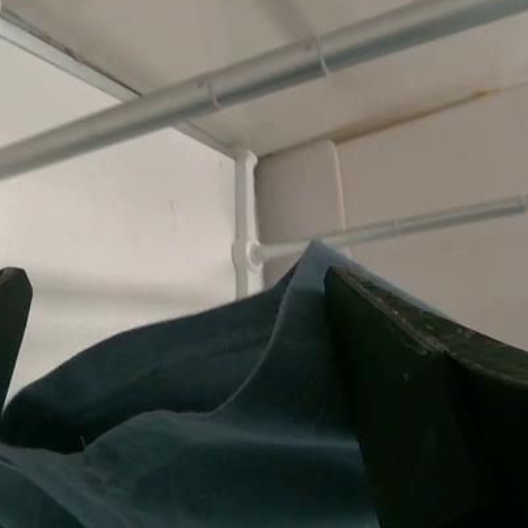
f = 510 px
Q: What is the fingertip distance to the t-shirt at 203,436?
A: 1.7 inches
